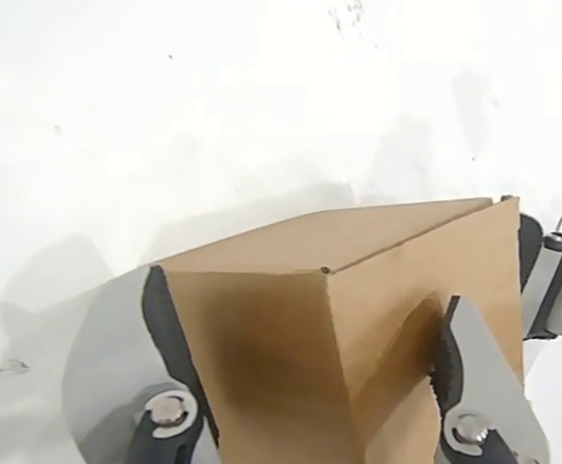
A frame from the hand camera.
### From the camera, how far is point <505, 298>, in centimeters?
Its depth is about 14.8 centimeters.

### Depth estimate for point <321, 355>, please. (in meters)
It's about 0.108 meters away.

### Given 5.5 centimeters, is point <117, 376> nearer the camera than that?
No

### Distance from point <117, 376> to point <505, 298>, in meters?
I'd say 0.115 meters.

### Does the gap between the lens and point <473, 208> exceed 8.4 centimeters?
Yes

